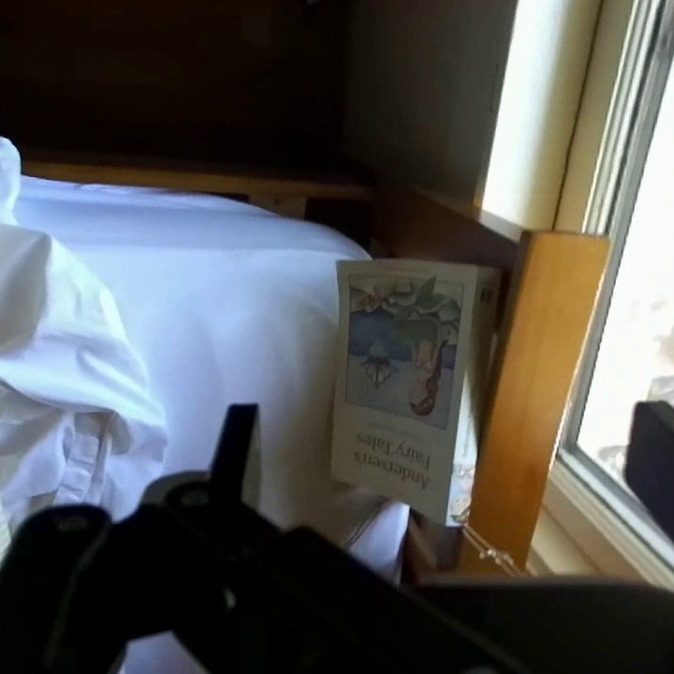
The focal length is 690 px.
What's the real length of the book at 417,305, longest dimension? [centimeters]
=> 19.3 cm
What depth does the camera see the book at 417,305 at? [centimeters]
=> 53.2 cm
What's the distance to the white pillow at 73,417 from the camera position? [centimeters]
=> 52.6 cm
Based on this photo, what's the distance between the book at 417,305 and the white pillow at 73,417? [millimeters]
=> 279 mm
